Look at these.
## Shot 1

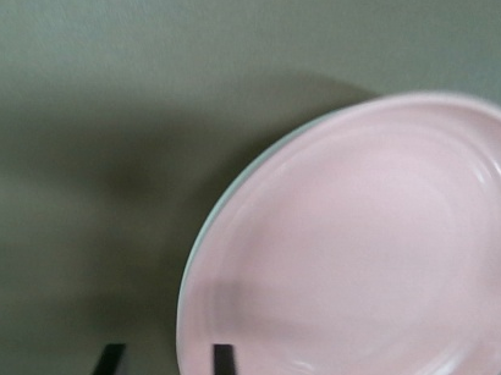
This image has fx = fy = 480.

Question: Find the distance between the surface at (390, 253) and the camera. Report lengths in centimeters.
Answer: approximately 25.2 cm

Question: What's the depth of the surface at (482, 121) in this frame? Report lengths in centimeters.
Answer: approximately 23.1 cm

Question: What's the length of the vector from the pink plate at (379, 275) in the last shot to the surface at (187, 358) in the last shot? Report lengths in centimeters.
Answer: approximately 10.8 cm

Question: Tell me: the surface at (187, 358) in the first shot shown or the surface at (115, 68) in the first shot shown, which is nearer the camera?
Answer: the surface at (115, 68) in the first shot shown

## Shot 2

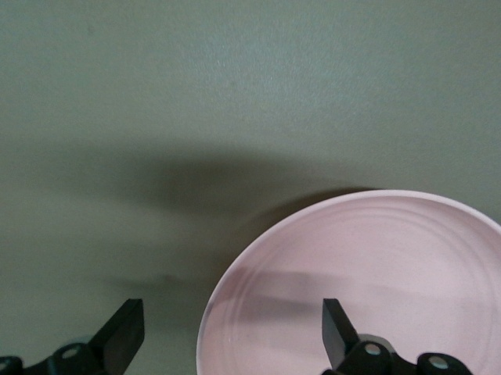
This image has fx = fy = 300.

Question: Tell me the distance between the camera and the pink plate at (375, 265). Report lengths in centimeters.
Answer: approximately 17.5 cm

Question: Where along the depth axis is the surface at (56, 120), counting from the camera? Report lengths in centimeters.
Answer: approximately 15.7 cm

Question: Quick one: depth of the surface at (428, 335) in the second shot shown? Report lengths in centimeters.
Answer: approximately 18.6 cm

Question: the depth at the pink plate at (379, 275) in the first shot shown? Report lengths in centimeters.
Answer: approximately 25.5 cm

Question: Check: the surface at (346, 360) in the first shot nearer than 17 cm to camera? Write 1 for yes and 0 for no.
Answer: 0

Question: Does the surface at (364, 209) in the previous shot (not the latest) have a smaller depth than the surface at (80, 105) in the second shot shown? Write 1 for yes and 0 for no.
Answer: 0

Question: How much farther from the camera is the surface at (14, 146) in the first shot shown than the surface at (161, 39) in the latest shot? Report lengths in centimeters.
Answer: 3.8 cm

